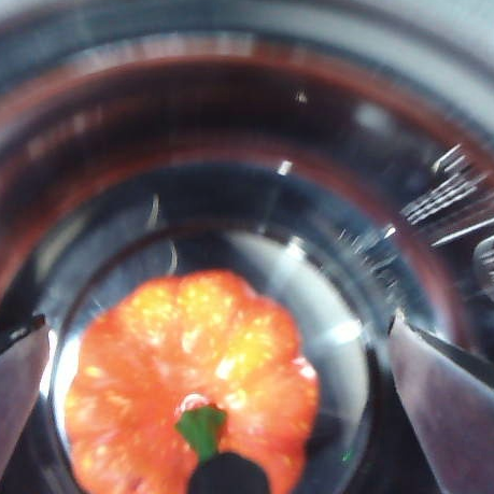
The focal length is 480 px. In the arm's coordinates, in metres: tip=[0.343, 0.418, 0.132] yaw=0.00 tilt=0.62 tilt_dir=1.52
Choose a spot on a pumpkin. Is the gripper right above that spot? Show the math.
Pumpkin: pixel (192, 382)
Spot straight below the gripper: (219, 329)
Gap right in the picture ≈ -0.007 m
Gap up in the picture ≈ -0.014 m
Picture right, in the arm's axes = (cos(yaw), sin(yaw)) = (cos(0.00), sin(0.00)) = (1.000, 0.000)
Picture up, in the arm's axes = (-sin(yaw), cos(yaw)) = (0.000, 1.000)
Move = gap right · picture right + gap up · picture up = -0.007 · (1.000, 0.000) + (-0.014) · (0.000, 1.000) = (-0.007, -0.014) m
Goal = tip + move = (0.343, 0.418) + (-0.007, -0.014) = (0.336, 0.404) m
Distance to move = √((-0.007)² + (-0.014)²) = 0.016 m
Lined up (within 0.02 m)? 0.016 < 0.02, so yes
